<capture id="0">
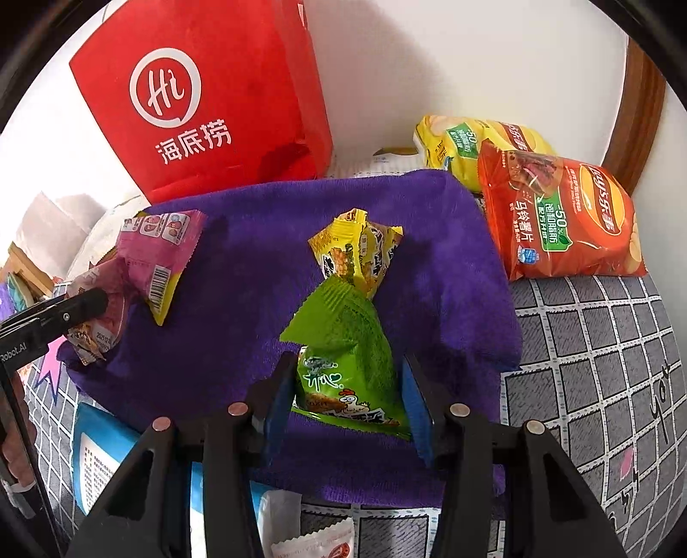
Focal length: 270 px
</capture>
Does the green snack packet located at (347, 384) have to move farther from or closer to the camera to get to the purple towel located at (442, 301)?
farther
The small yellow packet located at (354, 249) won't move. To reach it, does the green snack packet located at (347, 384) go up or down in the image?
up
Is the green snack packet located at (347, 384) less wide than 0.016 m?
No
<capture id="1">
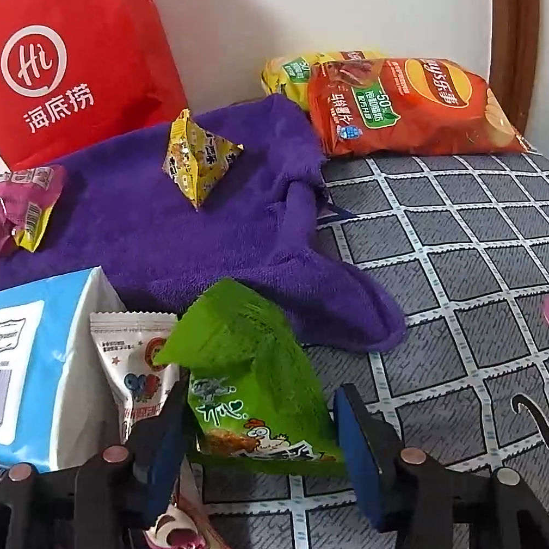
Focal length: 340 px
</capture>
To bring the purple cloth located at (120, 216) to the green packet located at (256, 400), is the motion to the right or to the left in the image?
right
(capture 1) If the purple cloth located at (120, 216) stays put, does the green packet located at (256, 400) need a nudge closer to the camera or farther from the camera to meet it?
farther
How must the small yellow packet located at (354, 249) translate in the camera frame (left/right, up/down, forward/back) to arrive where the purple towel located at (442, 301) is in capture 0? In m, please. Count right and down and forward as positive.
[0.055, 0.027, 0.026]
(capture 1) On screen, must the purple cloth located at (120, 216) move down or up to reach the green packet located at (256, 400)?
down
